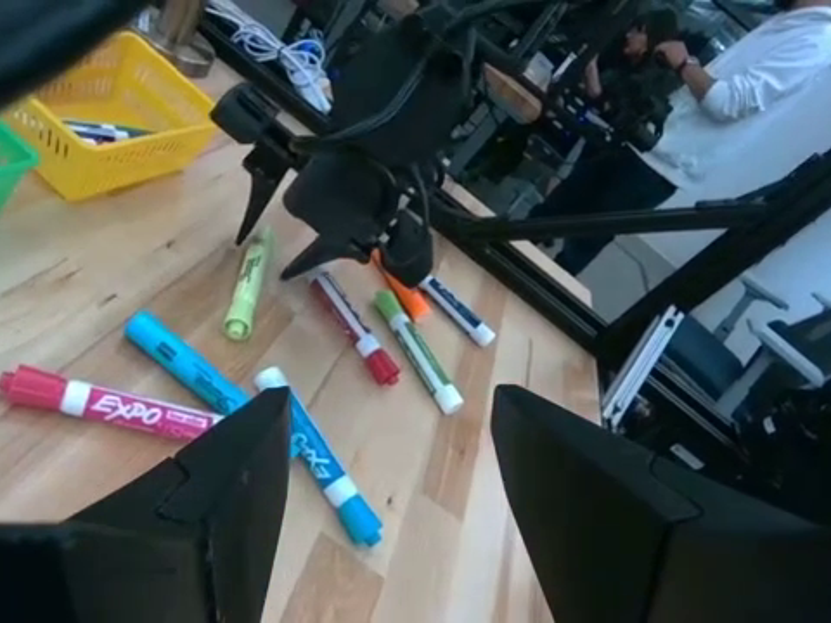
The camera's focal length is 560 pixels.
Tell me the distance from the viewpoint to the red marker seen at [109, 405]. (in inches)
The camera is 11.0 inches from the red marker seen at [109, 405].
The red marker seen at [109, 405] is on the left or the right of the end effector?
That's left.
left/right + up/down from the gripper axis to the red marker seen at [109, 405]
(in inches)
The alignment correction needed for the red marker seen at [109, 405] in gripper coordinates is 5.1 inches left and 3.2 inches down.
